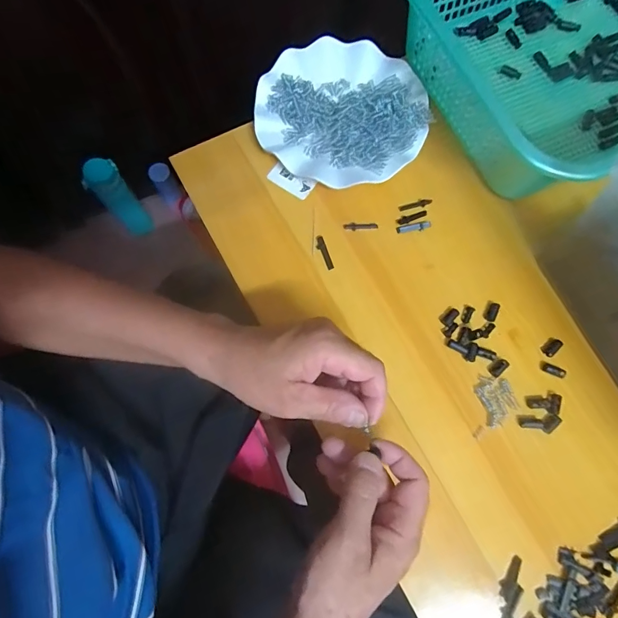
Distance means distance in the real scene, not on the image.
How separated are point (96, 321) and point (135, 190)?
695 millimetres

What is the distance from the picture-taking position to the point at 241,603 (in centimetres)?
42.5

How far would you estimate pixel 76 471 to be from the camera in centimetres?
31.0

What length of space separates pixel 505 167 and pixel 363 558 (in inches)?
14.57

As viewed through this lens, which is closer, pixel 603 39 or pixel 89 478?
pixel 89 478

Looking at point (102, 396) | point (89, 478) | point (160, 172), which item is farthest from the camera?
point (160, 172)

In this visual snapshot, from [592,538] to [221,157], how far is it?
1.656 ft

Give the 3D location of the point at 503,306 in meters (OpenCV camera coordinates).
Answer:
(0.194, -0.002, 0.397)

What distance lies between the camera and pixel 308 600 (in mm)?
245

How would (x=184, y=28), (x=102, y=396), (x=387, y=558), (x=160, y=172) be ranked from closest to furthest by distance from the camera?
(x=387, y=558) → (x=102, y=396) → (x=184, y=28) → (x=160, y=172)

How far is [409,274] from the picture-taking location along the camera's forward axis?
1.335ft

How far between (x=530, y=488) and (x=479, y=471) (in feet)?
0.152

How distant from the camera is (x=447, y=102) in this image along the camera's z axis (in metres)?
0.427

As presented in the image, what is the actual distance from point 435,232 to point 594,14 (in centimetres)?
37.8

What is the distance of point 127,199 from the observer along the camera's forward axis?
0.798 meters

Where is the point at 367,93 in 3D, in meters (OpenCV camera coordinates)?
(0.065, -0.243, 0.447)

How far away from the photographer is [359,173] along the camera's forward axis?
0.415 m

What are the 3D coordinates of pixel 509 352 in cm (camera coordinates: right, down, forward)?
(19.4, 4.2, 38.6)

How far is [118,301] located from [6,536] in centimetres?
16.7

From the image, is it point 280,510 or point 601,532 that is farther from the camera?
point 280,510

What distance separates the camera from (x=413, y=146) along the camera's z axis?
0.420 m

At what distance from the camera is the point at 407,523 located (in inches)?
10.55

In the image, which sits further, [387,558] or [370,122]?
[370,122]
